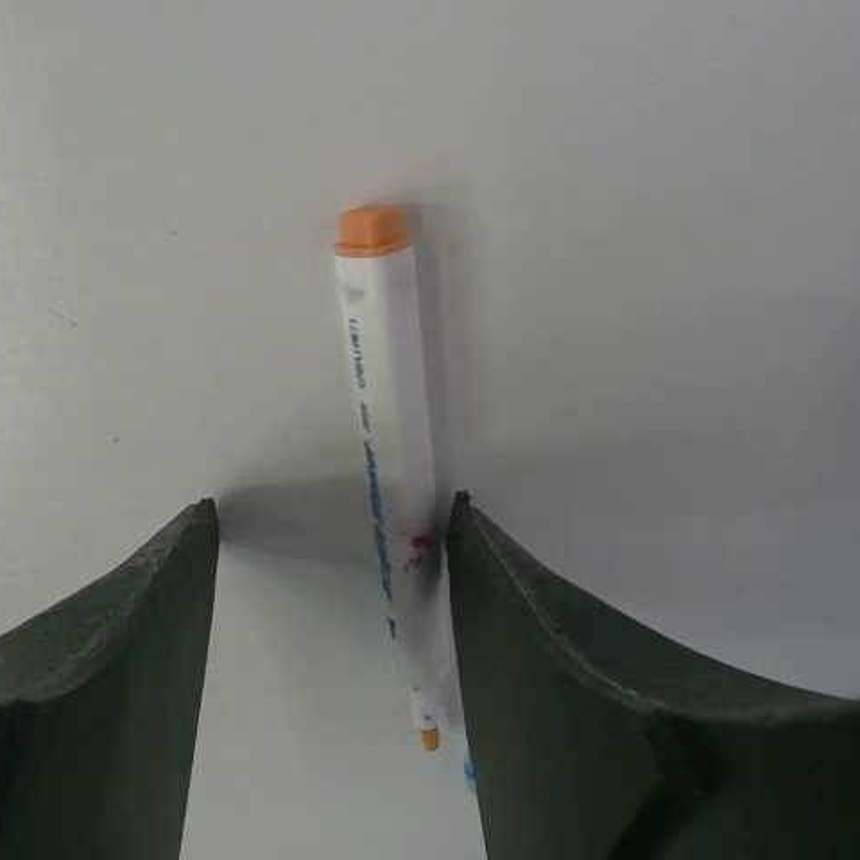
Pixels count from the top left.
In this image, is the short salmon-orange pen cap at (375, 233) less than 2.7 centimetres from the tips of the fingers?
nope

